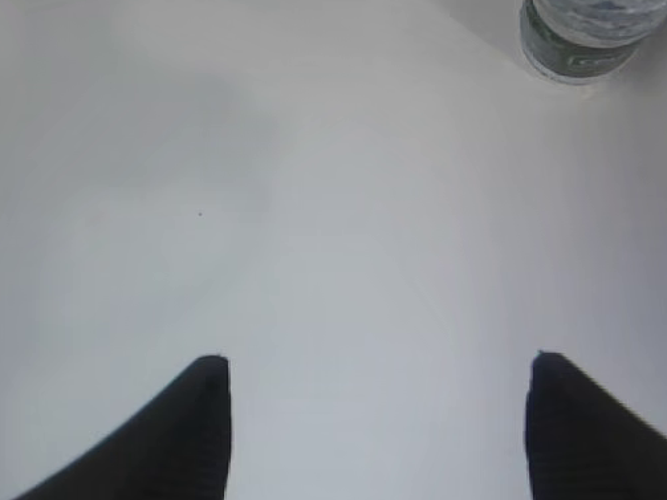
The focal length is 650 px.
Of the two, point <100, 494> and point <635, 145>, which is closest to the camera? point <100, 494>
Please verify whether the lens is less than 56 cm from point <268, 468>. yes
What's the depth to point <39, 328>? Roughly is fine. roughly 42 cm
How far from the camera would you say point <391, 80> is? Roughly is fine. roughly 37 cm
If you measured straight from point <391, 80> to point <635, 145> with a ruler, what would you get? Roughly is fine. roughly 14 cm
